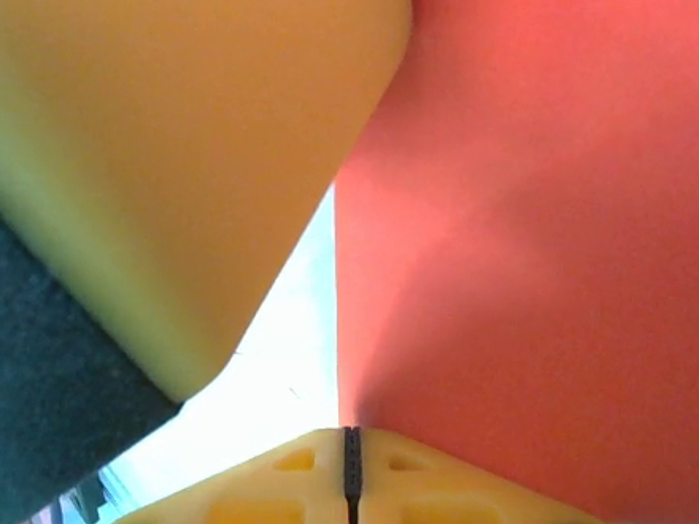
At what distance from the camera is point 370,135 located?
69 millimetres

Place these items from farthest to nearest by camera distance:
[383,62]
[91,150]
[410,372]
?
[410,372]
[383,62]
[91,150]

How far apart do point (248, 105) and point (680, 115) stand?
0.102 ft

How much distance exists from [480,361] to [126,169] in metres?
0.05

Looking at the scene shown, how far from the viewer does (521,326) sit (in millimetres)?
64

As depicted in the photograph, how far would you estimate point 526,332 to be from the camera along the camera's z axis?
0.211ft

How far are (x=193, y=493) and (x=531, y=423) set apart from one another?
39 mm

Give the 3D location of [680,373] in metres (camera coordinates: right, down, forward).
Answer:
(0.028, 0.010, 0.054)

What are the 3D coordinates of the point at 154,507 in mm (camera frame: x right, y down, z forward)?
(-21, 27, 69)

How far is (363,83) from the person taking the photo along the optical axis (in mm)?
52

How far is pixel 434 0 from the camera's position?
0.06 metres

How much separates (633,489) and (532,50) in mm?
44

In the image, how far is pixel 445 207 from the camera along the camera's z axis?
0.213 feet

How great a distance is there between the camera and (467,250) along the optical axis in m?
0.07

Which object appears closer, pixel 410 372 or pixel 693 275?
pixel 693 275

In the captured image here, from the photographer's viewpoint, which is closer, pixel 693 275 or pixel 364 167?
pixel 693 275

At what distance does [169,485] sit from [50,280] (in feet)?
0.60

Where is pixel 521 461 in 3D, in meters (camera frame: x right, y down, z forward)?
(0.020, 0.023, 0.073)

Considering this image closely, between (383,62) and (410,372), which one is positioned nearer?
(383,62)

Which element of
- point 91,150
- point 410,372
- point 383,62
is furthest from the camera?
point 410,372

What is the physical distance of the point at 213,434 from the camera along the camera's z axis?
0.491 ft

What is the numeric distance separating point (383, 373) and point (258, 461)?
0.02m

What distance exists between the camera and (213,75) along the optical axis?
1.50 inches
